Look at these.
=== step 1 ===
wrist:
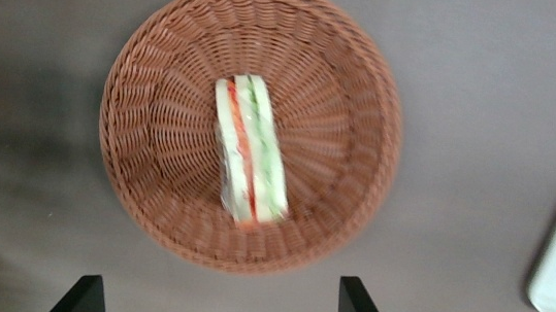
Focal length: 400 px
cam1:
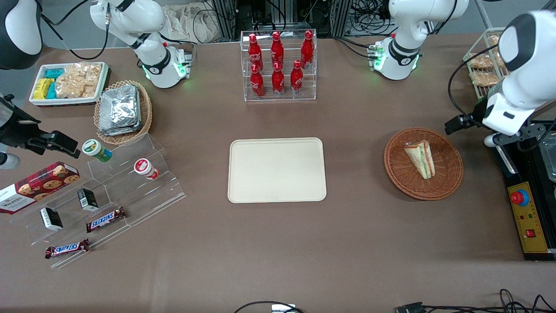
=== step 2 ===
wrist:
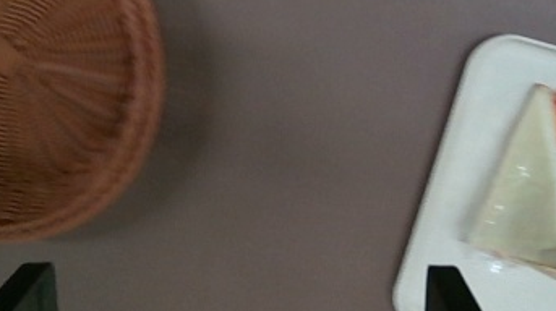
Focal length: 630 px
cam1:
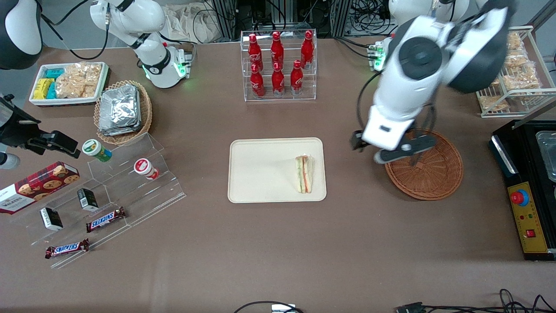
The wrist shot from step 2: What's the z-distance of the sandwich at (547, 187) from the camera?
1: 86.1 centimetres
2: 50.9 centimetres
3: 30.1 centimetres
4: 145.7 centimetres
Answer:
2: 50.9 centimetres
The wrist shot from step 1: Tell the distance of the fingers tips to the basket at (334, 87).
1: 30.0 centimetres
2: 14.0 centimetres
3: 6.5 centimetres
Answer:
1: 30.0 centimetres
